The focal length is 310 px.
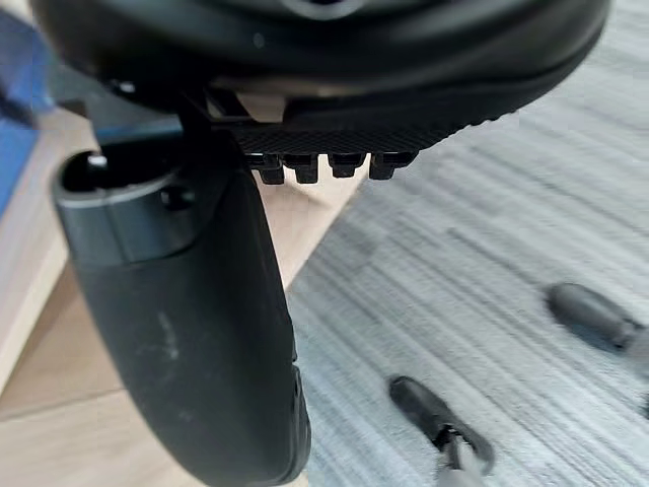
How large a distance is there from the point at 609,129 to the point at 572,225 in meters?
0.171

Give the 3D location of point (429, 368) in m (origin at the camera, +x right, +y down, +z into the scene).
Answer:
(0.180, 0.223, 0.558)

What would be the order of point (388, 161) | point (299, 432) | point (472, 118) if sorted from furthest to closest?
point (388, 161), point (299, 432), point (472, 118)

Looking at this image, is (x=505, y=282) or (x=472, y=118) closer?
(x=472, y=118)

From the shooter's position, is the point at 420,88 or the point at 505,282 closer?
the point at 420,88

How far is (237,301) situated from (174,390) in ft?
0.072

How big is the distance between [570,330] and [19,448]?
0.753 metres

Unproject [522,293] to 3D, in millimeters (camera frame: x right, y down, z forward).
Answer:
(324, 80, 518)

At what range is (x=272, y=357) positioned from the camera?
0.071m

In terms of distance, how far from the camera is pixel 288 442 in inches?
3.21

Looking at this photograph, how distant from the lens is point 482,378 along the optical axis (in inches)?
20.60

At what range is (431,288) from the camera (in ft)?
1.896

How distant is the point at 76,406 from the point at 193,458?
493 millimetres

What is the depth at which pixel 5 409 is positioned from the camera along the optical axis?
353 mm

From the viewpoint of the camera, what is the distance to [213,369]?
0.060 m

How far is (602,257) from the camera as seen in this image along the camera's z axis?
0.481m

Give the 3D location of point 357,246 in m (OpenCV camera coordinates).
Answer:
(0.058, 0.000, 0.649)

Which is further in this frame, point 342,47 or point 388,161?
point 388,161

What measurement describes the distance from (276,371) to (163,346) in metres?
0.027

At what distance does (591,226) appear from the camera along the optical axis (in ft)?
1.620

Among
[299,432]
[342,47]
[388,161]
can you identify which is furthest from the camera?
[388,161]

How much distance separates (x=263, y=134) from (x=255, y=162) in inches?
1.57

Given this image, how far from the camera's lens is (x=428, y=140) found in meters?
0.076
